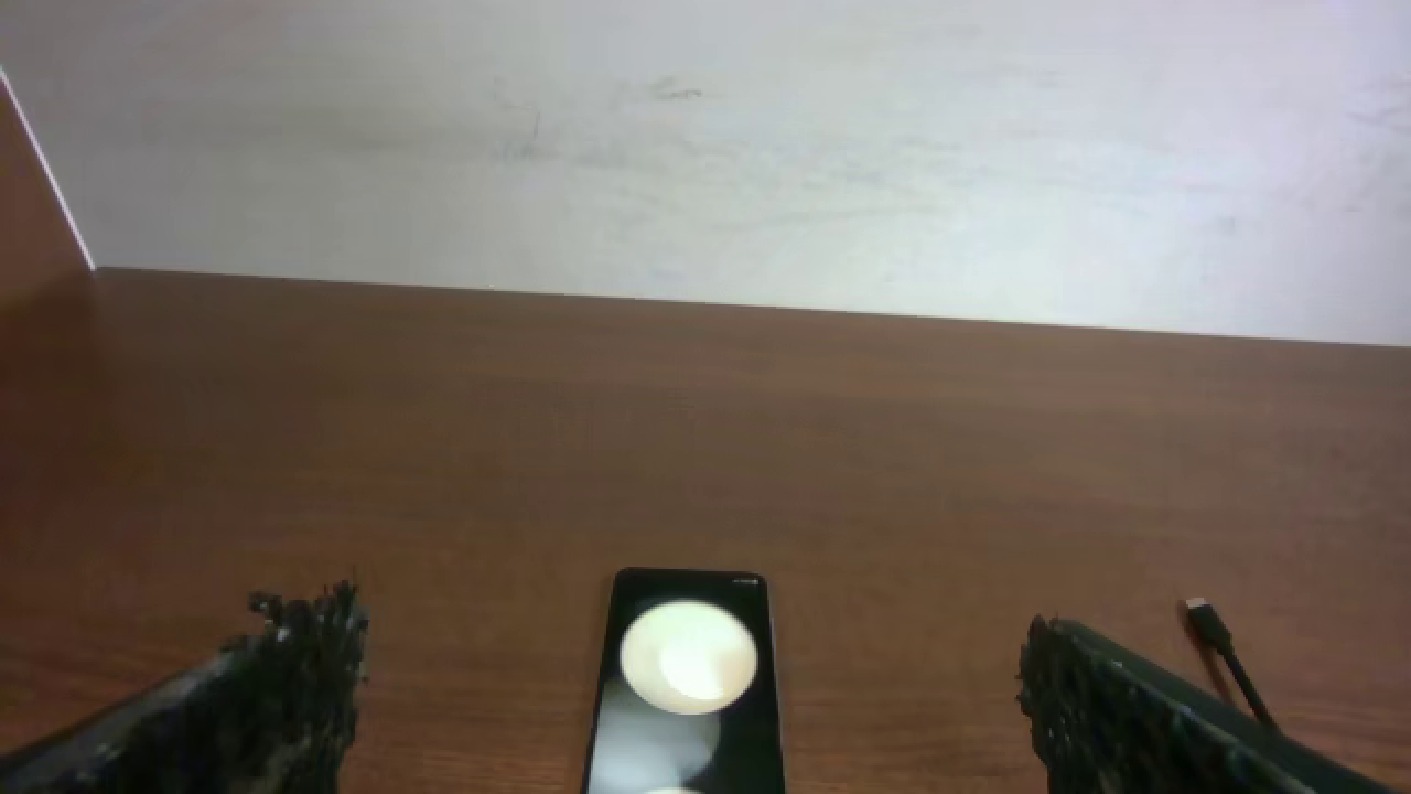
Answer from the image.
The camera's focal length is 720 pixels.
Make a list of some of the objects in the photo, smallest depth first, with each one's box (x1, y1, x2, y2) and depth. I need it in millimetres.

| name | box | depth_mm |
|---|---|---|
| black smartphone | [582, 569, 785, 794] | 284 |
| black USB cable | [1186, 598, 1279, 730] | 330 |

